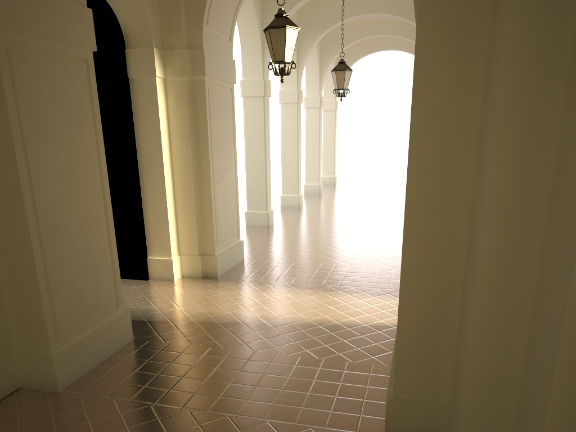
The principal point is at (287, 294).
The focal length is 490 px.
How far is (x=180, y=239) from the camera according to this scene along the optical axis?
30.8 ft

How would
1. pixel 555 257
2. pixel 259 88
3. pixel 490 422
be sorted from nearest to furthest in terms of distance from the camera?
pixel 555 257 < pixel 490 422 < pixel 259 88

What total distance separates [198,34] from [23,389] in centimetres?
624

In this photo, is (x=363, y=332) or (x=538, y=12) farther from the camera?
(x=363, y=332)

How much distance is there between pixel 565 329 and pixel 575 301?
5.2 inches

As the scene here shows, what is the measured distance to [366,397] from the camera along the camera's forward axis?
17.1 feet

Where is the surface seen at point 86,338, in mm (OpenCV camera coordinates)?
(-2359, 520, 5778)

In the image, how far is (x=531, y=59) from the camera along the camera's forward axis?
99.3 inches

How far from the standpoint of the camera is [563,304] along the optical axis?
218 cm

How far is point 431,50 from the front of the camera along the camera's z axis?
350 cm

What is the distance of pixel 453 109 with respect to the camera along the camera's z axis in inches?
141

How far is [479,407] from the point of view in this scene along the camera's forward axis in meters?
3.18

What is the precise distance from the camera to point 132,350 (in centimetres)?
642

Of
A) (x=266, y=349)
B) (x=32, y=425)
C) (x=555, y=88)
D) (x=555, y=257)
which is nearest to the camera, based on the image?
(x=555, y=257)

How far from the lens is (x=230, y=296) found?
8.46 metres

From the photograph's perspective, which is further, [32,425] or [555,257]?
[32,425]

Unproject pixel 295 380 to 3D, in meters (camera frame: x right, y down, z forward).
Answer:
(0.09, 0.98, 5.59)

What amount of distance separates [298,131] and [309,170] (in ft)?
13.6

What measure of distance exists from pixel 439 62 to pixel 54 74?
3842 mm

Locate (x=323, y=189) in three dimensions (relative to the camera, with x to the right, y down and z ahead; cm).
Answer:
(167, -499, 2335)

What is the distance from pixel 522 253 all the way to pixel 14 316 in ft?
16.2

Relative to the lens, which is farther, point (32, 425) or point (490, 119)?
point (32, 425)

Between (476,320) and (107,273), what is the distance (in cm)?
466
